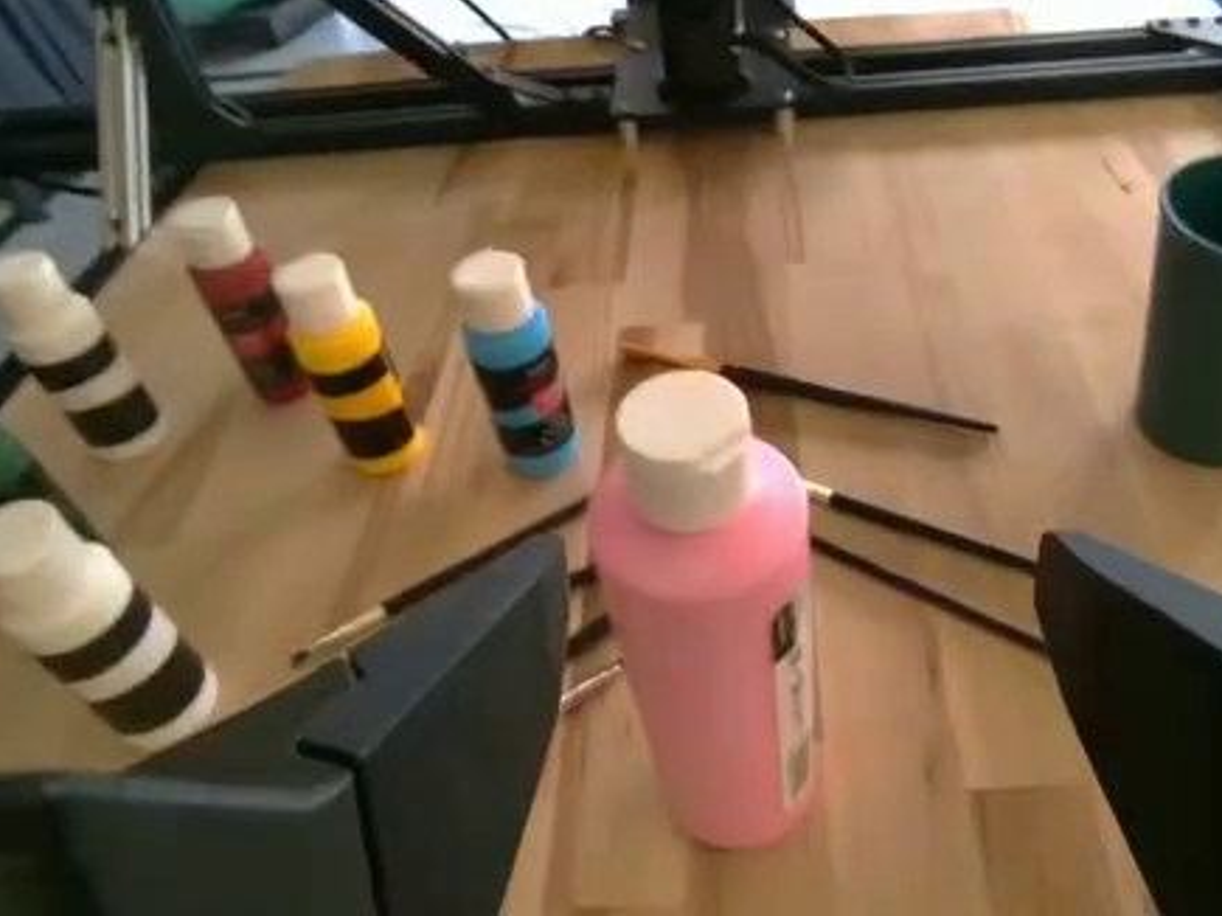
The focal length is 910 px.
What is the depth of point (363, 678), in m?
0.07
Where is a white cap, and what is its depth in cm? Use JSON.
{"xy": [681, 411], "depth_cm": 18.4}
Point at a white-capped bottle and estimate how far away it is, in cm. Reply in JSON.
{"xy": [57, 335], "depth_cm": 37.7}
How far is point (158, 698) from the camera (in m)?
0.30
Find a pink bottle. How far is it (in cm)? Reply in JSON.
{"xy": [700, 509], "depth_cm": 18.5}
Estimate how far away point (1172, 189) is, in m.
0.34
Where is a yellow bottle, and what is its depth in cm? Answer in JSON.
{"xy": [338, 341], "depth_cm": 35.8}
